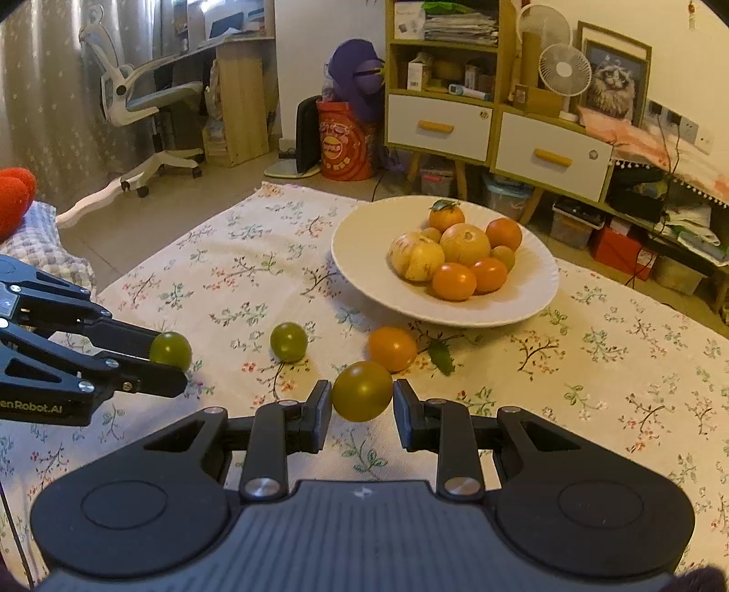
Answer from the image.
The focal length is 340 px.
Not the pixel distance, the real one: how far is the yellow-green tomato at x=363, y=387 from the orange tomato at x=454, y=282, in mm? Answer in a sentence.
Going straight from the yellow-green tomato at x=363, y=387 to the orange tomato at x=454, y=282 covers 156 millimeters.

Which object has the greater depth, the green leaf at x=438, y=352 or the white ribbed plate? Answer in a sentence.
Given the green leaf at x=438, y=352 and the white ribbed plate, the farther one from the lens is the white ribbed plate.

what is distance of the orange tomato at x=454, y=282 to the camera
Measure in mm. Answer in a sentence.
The estimated depth of the orange tomato at x=454, y=282 from the camera is 272 millimeters.

The yellow-green tomato at x=363, y=387 — depth, in mm? Answer in a sentence.
Along the camera's viewing axis, the yellow-green tomato at x=363, y=387 is 147 millimeters out.

Please work out how wide the orange tomato at x=454, y=282 is. Measure in mm. Tell me briefly.
The orange tomato at x=454, y=282 is roughly 37 millimeters across.

